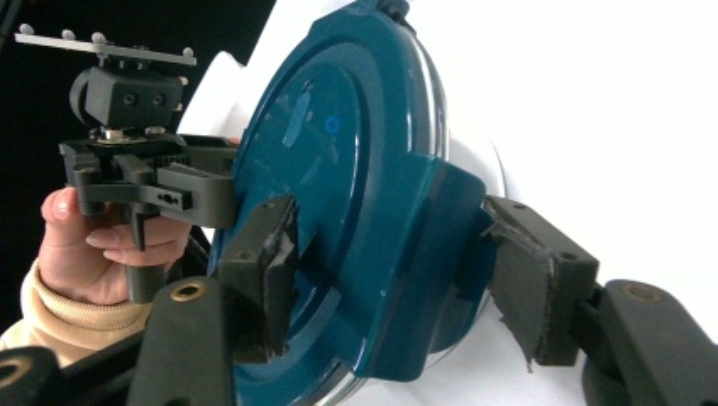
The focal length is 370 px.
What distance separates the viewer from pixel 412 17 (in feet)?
0.798

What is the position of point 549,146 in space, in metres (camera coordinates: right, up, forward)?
(0.074, 0.022, 0.143)

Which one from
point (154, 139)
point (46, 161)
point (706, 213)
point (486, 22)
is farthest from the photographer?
point (46, 161)

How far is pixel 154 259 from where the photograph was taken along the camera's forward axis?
243mm

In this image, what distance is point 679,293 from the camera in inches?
4.06

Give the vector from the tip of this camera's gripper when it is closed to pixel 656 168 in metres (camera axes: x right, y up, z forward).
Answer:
(0.085, 0.017, 0.003)

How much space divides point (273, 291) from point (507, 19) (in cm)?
17.6

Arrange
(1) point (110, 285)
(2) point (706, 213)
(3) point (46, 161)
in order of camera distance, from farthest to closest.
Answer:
(3) point (46, 161) > (1) point (110, 285) > (2) point (706, 213)

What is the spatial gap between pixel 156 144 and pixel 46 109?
915 mm

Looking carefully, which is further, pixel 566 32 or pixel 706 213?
pixel 566 32

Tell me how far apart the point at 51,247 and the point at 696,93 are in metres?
0.343

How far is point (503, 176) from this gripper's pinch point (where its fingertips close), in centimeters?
6.9

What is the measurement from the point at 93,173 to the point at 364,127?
0.145 m

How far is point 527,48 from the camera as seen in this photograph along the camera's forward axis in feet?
0.540

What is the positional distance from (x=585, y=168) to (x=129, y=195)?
0.191 meters

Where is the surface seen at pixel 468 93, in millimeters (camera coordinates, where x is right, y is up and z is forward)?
(55, 54, 184)

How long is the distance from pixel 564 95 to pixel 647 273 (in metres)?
0.072

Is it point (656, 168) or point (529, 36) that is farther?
point (529, 36)

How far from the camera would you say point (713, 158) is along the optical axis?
0.349 feet

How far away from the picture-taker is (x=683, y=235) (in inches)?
4.18

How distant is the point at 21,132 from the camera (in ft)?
2.857

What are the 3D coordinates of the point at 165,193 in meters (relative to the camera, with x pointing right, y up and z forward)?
(-0.086, 0.004, 0.164)

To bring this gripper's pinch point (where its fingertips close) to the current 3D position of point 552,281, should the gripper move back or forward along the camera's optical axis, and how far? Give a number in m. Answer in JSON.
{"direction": "back", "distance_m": 0.044}

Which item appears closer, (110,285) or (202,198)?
(202,198)

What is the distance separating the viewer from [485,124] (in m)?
0.169

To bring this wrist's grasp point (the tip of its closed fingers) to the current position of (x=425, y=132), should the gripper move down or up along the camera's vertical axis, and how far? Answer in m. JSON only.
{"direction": "up", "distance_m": 0.022}

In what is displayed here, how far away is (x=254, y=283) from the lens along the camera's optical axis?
0.068 meters
